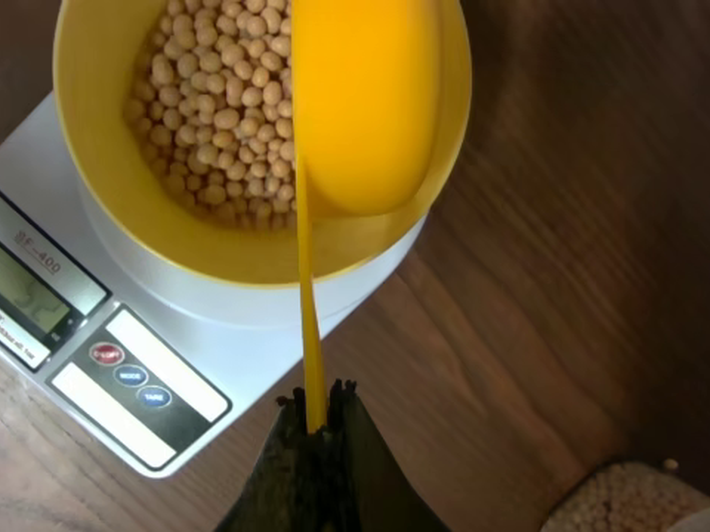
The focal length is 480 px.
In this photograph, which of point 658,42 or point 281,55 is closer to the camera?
point 281,55

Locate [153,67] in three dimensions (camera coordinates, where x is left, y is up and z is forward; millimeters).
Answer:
(69, 68, 157)

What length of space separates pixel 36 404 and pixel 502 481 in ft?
0.81

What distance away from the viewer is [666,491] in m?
0.25

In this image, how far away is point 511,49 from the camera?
0.23 metres

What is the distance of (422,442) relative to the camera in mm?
259

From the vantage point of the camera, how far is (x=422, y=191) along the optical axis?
0.15 m

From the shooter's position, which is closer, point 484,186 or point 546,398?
point 484,186

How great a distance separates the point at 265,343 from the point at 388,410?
81 millimetres

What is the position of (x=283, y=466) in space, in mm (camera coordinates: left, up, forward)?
(10, -28, 66)

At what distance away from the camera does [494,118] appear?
235 mm

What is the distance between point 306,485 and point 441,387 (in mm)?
193

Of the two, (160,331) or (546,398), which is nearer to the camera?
(160,331)

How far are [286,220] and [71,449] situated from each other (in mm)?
167

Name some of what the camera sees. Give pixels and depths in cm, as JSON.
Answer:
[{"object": "yellow scoop", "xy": [364, 95], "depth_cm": 9.1}, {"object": "pale-yellow bowl", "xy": [145, 195], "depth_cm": 15.1}, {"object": "white scale", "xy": [33, 288], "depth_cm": 19.2}]

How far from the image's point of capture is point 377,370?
247 mm

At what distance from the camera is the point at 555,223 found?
0.820ft

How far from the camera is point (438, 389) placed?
255mm
